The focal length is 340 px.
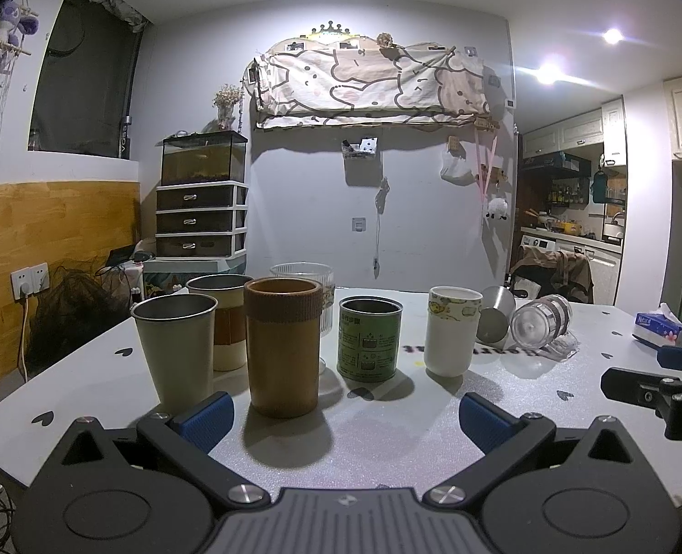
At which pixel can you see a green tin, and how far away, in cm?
(370,338), 36.6 cm

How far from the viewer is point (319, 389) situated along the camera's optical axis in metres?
0.355

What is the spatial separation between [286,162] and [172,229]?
52.5 cm

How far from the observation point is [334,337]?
1.672 ft

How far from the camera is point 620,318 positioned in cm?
65.6

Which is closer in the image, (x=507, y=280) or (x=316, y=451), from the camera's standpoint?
(x=316, y=451)

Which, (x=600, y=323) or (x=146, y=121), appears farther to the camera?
(x=146, y=121)

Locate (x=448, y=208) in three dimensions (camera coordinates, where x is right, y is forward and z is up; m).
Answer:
(0.441, 1.345, 0.289)

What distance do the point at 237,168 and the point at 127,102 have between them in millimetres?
779

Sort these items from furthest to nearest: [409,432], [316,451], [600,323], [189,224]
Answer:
[189,224] > [600,323] > [409,432] > [316,451]

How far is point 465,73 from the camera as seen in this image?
3.869 feet

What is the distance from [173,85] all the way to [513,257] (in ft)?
5.767

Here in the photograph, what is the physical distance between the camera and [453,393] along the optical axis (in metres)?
0.353

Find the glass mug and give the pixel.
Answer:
(542,320)

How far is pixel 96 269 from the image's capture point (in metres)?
1.079

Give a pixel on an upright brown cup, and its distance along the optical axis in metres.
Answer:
(283,348), 0.287 metres

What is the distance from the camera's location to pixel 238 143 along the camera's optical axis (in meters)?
1.233

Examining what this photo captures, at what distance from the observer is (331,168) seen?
4.393ft

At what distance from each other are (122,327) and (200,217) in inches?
29.20

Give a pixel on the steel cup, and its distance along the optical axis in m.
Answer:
[496, 313], 0.484 m

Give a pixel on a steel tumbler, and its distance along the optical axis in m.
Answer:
(176, 348), 0.263 m

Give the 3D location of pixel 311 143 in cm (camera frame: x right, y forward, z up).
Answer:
(-12.1, 131.9, 54.6)

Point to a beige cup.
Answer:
[222, 320]
